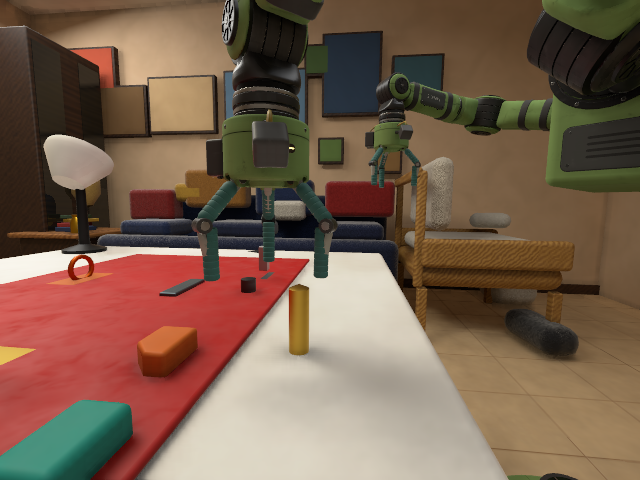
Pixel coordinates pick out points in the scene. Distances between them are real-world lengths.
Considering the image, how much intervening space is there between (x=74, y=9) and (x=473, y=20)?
4238 millimetres

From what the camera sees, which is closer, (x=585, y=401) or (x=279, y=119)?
(x=279, y=119)

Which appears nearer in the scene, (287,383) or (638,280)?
(287,383)

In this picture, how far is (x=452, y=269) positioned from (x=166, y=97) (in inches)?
131.45

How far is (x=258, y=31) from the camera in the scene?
0.25 m

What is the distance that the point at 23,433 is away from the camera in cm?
19.9

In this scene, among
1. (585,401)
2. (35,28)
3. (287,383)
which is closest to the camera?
(287,383)

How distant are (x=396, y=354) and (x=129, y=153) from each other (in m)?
4.06

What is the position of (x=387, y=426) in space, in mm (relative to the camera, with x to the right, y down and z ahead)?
(49, 135, 219)

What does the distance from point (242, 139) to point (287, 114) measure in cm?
4.8

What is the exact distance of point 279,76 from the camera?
0.27 meters

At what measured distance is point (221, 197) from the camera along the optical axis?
0.27m

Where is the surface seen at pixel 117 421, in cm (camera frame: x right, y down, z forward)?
(-12.4, 11.1, 18.5)

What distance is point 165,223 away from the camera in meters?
2.52

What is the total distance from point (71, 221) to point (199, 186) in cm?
109.0

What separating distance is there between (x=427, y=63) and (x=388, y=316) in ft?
10.72

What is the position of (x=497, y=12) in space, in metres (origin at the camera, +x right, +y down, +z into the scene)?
(1.713, -2.196, 2.927)

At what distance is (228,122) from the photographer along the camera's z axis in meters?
0.27

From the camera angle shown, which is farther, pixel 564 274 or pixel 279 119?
pixel 564 274

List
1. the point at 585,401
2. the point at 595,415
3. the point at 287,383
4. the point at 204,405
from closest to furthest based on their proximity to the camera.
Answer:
the point at 204,405 < the point at 287,383 < the point at 595,415 < the point at 585,401

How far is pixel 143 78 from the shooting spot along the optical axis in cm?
338.0

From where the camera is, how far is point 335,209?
2.70 m

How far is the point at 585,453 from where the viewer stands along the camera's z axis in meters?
1.09
